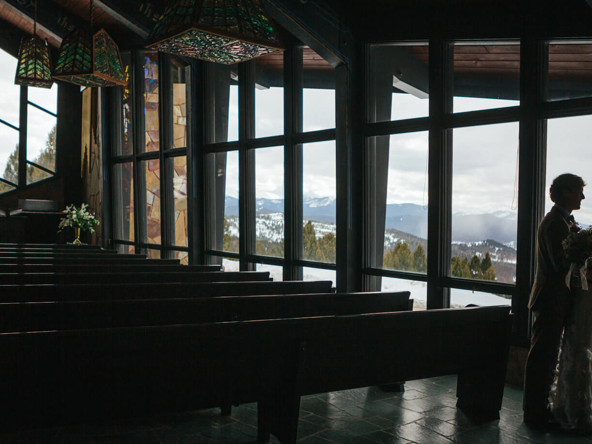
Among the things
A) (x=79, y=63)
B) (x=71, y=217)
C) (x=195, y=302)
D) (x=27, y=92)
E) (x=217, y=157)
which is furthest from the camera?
(x=27, y=92)

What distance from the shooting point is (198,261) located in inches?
294

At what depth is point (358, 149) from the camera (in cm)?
550

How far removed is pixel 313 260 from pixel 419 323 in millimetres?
3099

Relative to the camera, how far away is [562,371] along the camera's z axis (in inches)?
133

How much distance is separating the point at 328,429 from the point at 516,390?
1766 millimetres

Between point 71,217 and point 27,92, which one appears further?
point 27,92

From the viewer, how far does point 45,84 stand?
6860 mm

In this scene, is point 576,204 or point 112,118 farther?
point 112,118

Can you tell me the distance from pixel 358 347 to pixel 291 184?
3.46 meters

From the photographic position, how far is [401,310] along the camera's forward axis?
3.49 meters

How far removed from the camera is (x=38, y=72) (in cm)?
669

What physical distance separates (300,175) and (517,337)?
8.68 ft

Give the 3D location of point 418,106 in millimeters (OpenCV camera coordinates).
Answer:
(1030, -981, 5102)

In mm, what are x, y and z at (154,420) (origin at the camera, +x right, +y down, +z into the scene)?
(-731, 1021, 3036)

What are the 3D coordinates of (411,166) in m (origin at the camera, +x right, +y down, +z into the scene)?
(0.99, -0.48, 5.22)

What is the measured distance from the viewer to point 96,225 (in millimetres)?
9601

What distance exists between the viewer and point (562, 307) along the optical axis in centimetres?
337

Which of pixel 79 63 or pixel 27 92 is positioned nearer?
pixel 79 63

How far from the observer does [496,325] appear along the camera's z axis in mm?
3401

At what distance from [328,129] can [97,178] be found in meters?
5.41

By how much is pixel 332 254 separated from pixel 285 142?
130cm

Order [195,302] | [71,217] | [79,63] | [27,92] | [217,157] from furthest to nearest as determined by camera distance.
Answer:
[27,92] > [71,217] > [217,157] > [79,63] > [195,302]
